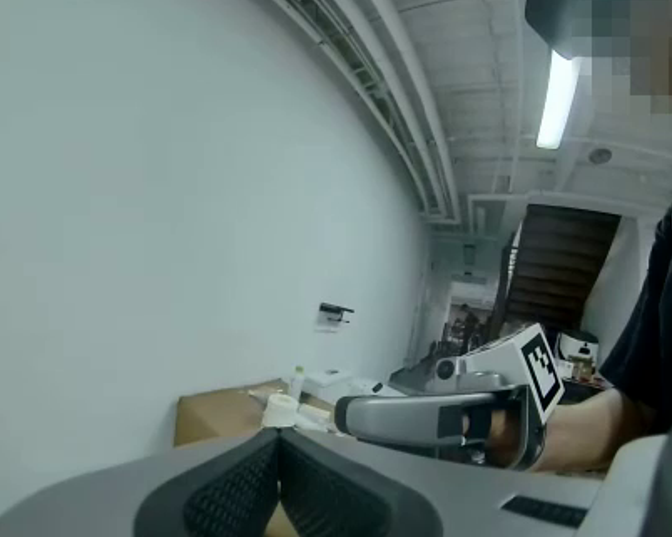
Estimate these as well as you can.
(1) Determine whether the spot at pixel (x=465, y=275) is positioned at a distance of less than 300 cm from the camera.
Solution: No
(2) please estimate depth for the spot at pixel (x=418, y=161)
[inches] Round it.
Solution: 100 in
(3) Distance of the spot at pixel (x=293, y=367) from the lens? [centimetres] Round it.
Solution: 129 cm
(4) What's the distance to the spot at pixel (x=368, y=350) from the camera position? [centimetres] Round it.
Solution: 225 cm
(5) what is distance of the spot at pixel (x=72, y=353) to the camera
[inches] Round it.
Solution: 17 in
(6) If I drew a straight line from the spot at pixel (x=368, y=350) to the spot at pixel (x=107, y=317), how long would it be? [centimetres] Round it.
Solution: 206 cm
